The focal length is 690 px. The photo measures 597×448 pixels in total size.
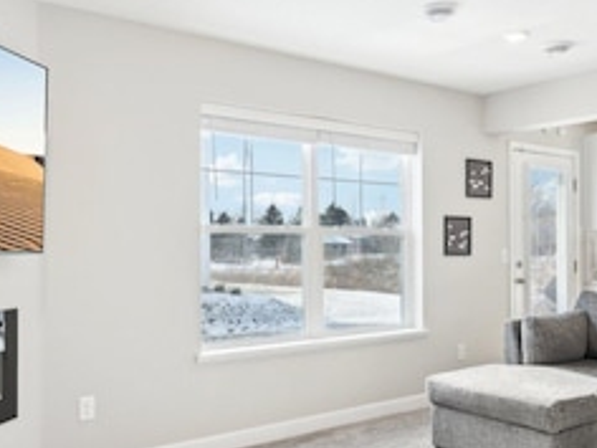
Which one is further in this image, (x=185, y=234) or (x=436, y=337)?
(x=436, y=337)

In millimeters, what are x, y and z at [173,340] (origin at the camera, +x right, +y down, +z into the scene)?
(-685, 659, 3956)

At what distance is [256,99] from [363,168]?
39.3 inches

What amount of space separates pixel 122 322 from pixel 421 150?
2.51 m

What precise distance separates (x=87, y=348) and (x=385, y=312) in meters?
2.18

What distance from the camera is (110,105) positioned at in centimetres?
378

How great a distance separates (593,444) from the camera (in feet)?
11.4

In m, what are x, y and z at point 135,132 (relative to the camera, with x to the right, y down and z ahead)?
(-0.86, -0.49, 3.86)

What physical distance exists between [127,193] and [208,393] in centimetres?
124

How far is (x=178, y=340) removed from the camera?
3.98 m

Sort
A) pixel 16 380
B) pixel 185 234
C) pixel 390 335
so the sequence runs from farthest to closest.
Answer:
pixel 390 335 → pixel 185 234 → pixel 16 380

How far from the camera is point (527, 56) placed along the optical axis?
4.39 meters

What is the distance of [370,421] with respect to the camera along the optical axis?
467 cm

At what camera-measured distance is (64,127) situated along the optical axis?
3.63 metres

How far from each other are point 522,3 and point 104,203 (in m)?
2.38

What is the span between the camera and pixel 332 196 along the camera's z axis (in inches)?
186

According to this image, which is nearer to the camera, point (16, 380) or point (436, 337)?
point (16, 380)

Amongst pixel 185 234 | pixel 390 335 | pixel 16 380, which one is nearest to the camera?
pixel 16 380

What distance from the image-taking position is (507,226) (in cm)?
566

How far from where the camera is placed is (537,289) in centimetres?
603

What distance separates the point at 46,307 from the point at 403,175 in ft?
8.79

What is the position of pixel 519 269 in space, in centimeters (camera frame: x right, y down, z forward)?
(193, 40, 583)
